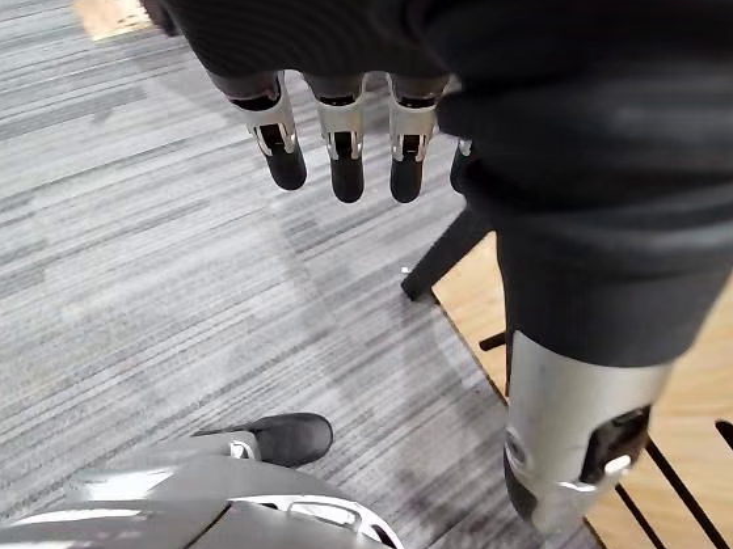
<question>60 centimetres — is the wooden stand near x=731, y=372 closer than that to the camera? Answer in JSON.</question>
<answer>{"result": true}</answer>
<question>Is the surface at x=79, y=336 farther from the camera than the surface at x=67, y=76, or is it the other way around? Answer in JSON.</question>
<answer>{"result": "surface at x=67, y=76"}</answer>
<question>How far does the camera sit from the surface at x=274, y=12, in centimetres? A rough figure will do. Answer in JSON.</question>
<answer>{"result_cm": 7}</answer>
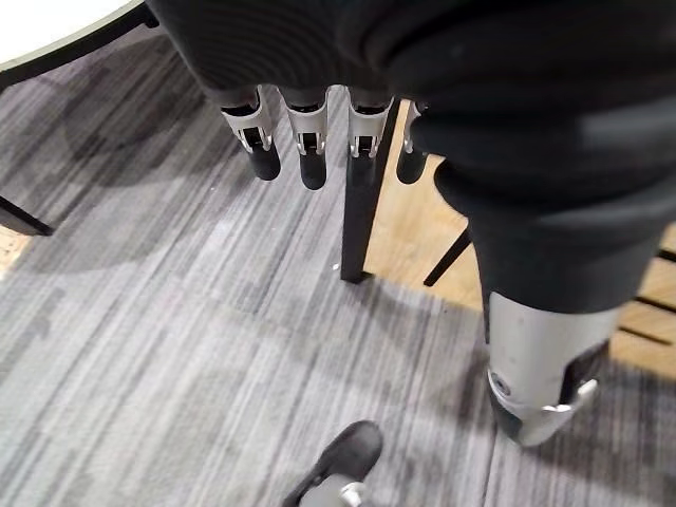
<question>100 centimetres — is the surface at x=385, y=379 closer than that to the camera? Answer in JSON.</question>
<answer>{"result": true}</answer>
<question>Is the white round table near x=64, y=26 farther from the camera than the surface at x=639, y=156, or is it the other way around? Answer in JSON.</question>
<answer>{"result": "white round table near x=64, y=26"}</answer>
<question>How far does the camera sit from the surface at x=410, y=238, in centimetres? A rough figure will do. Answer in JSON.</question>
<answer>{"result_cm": 46}</answer>
